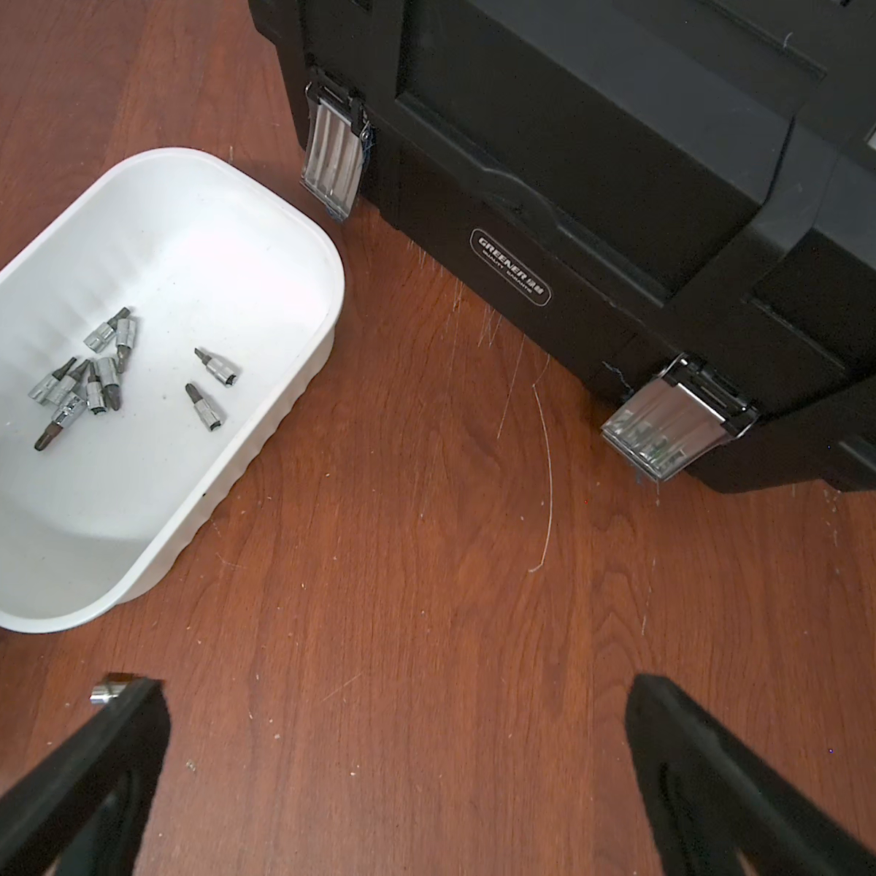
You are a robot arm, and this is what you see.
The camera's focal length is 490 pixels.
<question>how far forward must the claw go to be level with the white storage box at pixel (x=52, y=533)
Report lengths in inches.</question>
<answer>About 6.6 inches</answer>
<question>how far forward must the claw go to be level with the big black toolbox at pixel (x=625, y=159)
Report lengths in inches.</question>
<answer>About 6.2 inches</answer>
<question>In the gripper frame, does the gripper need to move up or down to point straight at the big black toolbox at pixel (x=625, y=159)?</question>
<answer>Up</answer>
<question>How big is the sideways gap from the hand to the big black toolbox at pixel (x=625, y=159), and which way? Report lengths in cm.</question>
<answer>8.7 centimeters to the right</answer>
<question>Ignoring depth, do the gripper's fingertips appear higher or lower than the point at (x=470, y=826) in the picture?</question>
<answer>Higher</answer>
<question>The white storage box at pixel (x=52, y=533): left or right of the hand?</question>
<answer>Left</answer>
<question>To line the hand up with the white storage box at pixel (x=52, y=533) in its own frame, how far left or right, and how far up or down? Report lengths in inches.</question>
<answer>8.1 inches to the left, 3.6 inches down</answer>
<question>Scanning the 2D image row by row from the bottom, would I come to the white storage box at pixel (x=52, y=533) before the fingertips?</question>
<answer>No</answer>
